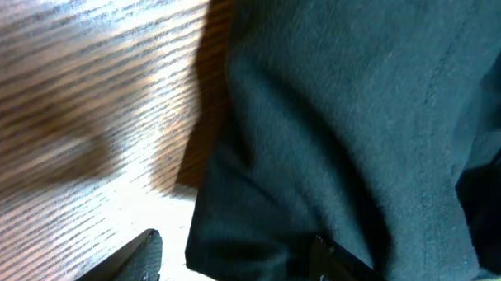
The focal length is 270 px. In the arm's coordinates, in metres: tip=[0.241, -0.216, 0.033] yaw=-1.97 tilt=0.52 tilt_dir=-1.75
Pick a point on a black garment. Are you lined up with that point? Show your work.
Black garment: at (361, 124)
Where the gripper would land: (225, 231)
Gap right in the image ≈ 0.036 m
Gap up in the image ≈ 0.043 m
Image right, in the arm's axes = (cos(yaw), sin(yaw)) = (cos(-1.97), sin(-1.97)) = (-0.389, -0.921)
Image up, in the arm's axes = (-sin(yaw), cos(yaw)) = (0.921, -0.389)
Move = gap right × image right + gap up × image up = 0.036 × (-0.389, -0.921) + 0.043 × (0.921, -0.389) = (0.026, -0.050) m
Target = tip + move = (0.241, -0.216) + (0.026, -0.050) = (0.267, -0.266) m
Distance to move = √(0.026² + (-0.050)²) = 0.056 m
Lined up (within 0.02 m)? 0.056 ≥ 0.02, so no
